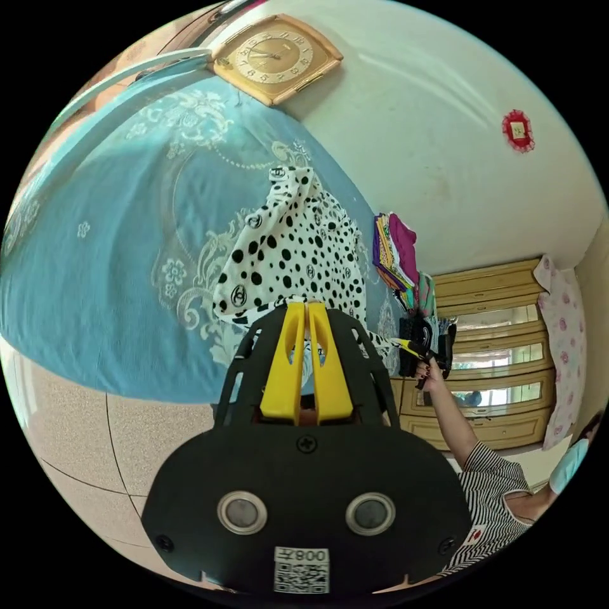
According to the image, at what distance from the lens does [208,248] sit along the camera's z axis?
0.268 meters

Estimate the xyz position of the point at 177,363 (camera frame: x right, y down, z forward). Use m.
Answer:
(-0.191, 0.078, 0.212)

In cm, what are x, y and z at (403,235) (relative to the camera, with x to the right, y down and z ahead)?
(54.9, -42.5, 88.3)

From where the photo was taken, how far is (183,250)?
0.766 ft

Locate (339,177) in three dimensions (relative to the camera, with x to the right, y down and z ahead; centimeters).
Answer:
(15.2, -62.1, 69.6)

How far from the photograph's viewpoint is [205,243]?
263 millimetres

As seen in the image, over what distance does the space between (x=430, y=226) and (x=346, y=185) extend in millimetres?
785

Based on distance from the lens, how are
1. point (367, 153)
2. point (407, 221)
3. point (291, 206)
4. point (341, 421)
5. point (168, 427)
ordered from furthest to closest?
1. point (407, 221)
2. point (367, 153)
3. point (168, 427)
4. point (291, 206)
5. point (341, 421)

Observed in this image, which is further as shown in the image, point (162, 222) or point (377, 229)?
point (377, 229)

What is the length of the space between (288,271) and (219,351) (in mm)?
227

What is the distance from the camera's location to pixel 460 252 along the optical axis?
1249mm

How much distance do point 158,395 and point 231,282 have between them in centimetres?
21.9

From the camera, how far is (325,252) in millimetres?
519

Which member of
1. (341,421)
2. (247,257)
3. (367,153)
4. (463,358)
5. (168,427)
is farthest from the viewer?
(463,358)

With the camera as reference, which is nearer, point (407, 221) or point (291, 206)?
point (291, 206)

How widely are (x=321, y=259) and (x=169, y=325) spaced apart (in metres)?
0.414

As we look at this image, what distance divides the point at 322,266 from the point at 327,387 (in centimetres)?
45.9

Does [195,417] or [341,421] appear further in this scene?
[195,417]

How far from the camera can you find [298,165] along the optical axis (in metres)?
0.484

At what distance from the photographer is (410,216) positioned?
990mm

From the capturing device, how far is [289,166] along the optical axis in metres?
0.451

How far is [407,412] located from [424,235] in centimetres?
176.7

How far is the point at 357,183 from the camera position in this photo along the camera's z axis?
0.825 m
